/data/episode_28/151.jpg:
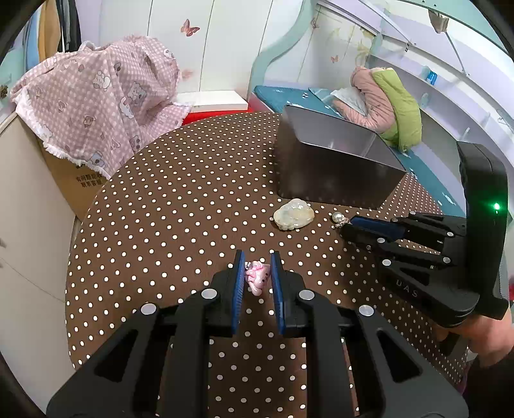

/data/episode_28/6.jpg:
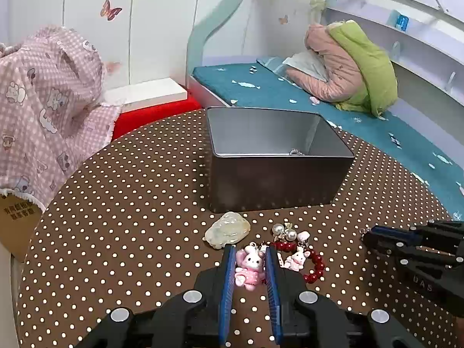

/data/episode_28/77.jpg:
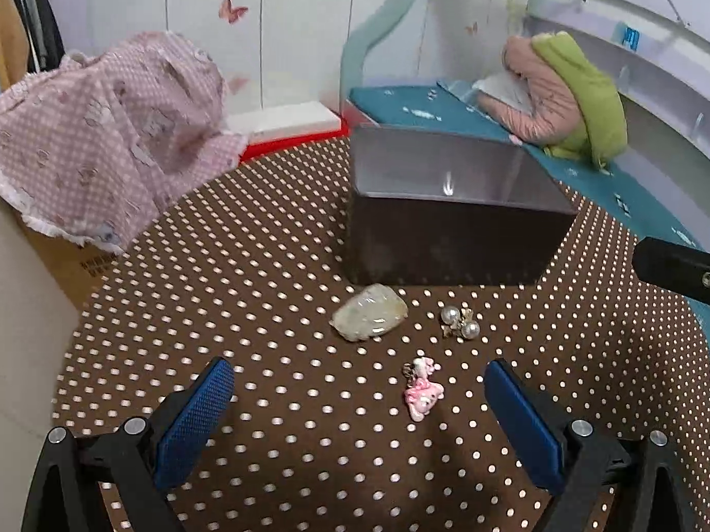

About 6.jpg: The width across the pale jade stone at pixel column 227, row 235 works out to 2.7 centimetres.
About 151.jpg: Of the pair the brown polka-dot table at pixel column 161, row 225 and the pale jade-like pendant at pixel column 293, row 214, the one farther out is the pale jade-like pendant.
